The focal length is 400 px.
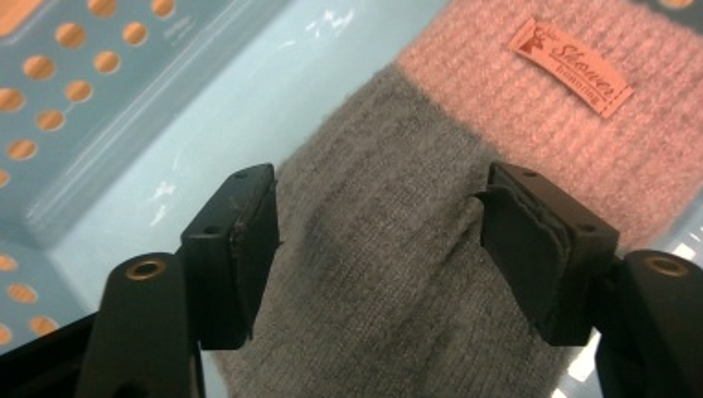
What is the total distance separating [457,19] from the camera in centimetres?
15.3

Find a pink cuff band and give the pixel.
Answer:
(553, 118)

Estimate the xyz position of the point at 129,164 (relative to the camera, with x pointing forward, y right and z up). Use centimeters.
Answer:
(16.6, -9.2, 1.4)

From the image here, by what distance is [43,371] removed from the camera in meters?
0.062

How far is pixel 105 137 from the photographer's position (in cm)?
16.8

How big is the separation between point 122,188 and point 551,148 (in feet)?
0.529

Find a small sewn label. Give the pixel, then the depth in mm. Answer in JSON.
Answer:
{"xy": [569, 69], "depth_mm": 137}

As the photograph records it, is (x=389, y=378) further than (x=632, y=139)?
No

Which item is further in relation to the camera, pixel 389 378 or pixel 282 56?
pixel 282 56

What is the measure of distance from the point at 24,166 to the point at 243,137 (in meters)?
0.084

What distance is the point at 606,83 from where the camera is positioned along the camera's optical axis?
13.3cm

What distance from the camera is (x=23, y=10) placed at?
0.124 meters

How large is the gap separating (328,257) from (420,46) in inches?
3.49

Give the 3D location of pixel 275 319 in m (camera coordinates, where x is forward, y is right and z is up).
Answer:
(0.123, -0.023, -0.037)

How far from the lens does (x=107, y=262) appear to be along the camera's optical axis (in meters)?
0.158

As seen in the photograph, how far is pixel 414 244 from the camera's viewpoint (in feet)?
0.374

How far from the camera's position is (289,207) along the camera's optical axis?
0.131 meters

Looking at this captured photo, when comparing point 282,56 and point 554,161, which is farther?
point 282,56

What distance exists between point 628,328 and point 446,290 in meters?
0.053
